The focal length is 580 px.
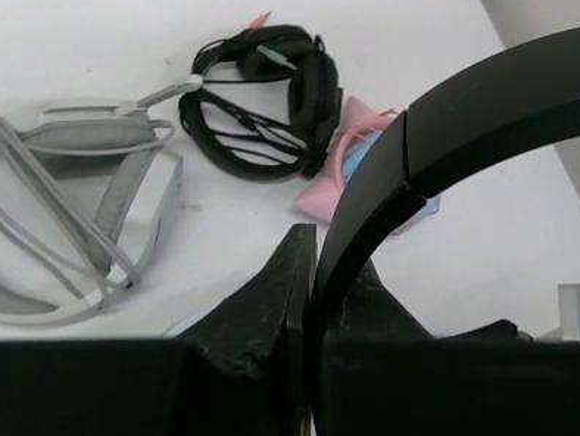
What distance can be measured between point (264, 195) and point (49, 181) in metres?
0.22

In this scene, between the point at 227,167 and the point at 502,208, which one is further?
the point at 502,208

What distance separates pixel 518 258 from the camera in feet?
2.38

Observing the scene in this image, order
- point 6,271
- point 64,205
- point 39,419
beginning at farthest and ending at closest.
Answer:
point 6,271 > point 64,205 > point 39,419

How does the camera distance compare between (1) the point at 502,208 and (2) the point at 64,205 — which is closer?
(2) the point at 64,205

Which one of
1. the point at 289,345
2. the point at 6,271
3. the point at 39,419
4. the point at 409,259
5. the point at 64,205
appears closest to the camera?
the point at 39,419

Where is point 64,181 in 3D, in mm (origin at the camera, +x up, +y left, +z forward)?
(34, 205, 550)

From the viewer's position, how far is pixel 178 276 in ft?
1.85

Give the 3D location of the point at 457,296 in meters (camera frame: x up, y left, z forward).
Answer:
(-0.093, -0.197, 0.670)

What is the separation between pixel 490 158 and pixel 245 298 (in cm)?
4.7

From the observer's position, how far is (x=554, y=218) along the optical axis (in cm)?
77.3

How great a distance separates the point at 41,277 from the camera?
522mm

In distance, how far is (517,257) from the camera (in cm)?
72.6

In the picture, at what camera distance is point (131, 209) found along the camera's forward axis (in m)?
0.47

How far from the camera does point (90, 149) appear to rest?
0.48 meters

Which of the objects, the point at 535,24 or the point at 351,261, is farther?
the point at 535,24

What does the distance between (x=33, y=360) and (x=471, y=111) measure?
0.06 m

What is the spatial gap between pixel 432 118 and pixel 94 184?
20.32 inches

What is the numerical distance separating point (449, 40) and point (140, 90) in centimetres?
45.6

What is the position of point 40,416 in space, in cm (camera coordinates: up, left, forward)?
(-1.1, 1.4, 3.4)

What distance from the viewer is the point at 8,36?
58.1cm

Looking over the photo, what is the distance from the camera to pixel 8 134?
0.47 meters

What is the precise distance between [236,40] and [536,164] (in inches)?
18.23
